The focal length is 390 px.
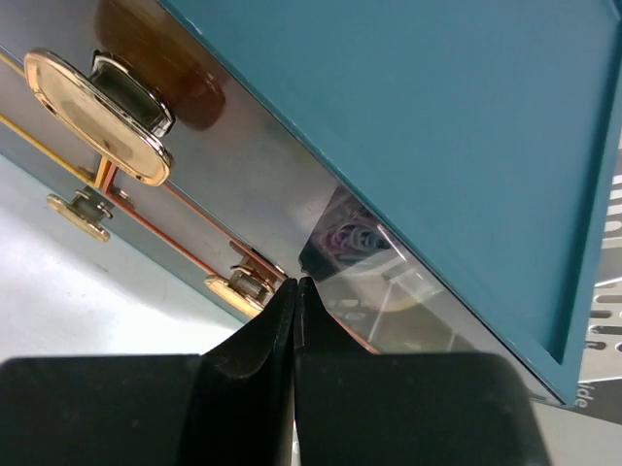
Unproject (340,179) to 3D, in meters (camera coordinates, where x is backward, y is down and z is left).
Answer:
(-0.087, -0.013, -0.006)

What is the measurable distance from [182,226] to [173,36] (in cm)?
11.4

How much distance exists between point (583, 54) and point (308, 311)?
18.3cm

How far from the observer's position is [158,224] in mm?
197

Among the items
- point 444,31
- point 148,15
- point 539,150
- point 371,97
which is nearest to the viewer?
point 148,15

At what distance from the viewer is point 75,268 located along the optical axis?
0.252m

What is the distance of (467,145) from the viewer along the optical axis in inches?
4.60

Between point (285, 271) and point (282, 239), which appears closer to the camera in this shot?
point (282, 239)

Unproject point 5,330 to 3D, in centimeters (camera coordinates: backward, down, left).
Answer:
(-22.8, 5.7, 18.5)

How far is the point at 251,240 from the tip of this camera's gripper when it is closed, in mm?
26

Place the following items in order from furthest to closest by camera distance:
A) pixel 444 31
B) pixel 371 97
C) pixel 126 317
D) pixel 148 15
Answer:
pixel 126 317
pixel 444 31
pixel 371 97
pixel 148 15

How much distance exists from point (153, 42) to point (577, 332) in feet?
0.527

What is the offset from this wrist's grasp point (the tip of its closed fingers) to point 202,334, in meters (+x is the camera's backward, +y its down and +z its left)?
(-0.143, 0.056, 0.079)

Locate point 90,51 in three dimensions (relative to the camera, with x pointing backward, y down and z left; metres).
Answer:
(-0.094, -0.045, 0.055)

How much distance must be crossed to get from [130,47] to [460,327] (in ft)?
0.387

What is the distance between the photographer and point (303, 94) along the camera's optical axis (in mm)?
83

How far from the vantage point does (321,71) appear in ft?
0.286

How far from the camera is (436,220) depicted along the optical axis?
0.339ft

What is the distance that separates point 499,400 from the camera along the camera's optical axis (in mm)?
31

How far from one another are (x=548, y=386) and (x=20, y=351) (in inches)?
10.90

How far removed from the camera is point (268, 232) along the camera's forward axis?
0.135m

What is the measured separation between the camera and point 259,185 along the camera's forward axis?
0.358ft

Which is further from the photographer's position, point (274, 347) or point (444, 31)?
point (444, 31)

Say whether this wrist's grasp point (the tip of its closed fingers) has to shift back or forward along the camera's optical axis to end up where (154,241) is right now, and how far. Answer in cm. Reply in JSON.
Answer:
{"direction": "forward", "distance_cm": 8.1}

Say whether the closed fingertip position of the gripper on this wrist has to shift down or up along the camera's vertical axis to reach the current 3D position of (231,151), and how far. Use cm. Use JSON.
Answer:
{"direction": "up", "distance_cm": 4.1}

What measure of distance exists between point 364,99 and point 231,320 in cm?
24.7

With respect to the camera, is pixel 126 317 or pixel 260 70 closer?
pixel 260 70
